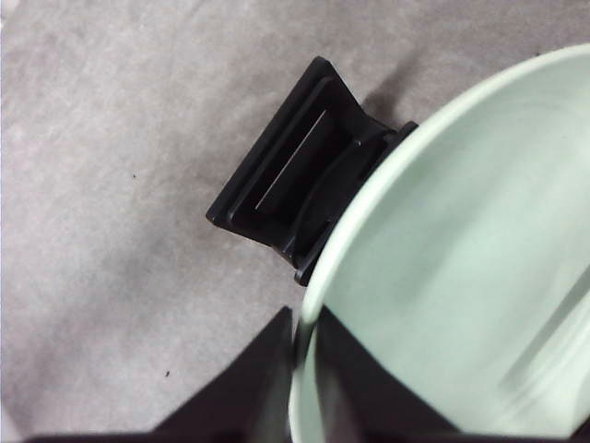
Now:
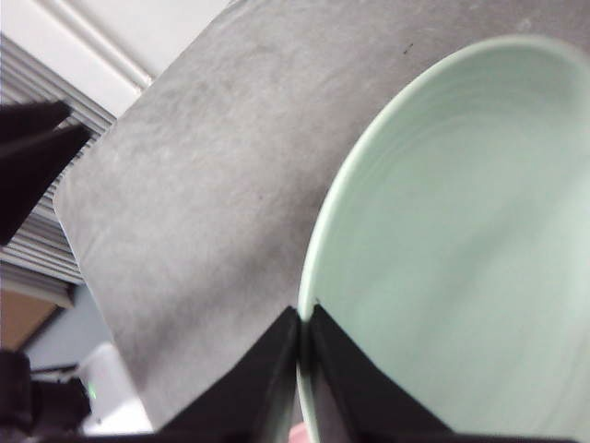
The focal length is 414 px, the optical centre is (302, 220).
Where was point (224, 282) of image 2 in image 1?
[104, 294]
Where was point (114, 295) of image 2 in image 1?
out of view
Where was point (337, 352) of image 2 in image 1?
on the gripper
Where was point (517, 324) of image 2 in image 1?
hidden
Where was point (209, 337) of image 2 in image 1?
[95, 366]
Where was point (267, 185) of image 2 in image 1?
[140, 159]
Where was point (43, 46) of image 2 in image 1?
out of view
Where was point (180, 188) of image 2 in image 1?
[38, 178]
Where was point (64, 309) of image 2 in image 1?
hidden
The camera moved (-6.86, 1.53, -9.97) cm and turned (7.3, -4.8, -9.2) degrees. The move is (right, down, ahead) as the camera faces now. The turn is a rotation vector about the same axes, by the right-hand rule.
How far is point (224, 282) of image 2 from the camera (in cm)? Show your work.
Same point in image 1: (104, 294)
Lens distortion: small
Without the rotation = (104, 294) rotated by (-7.3, 4.8, 9.2) degrees = (127, 316)
Disparity in x = 127 - 224 = -97 px
Pixels from centre = 127 - 302 = -175 px
Depth = (focal length * move right - pixels from centre * move ahead) / disparity = (414 * (-6.86) - (-175) * (-9.97)) / (-97) = (-2840.04 - 1744.75) / (-97) = -4584.79 / (-97) = 47.3 cm
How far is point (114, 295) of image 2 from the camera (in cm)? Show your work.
Same point in image 1: out of view, so can't triangulate
Estimated depth ≈ 54.7 cm
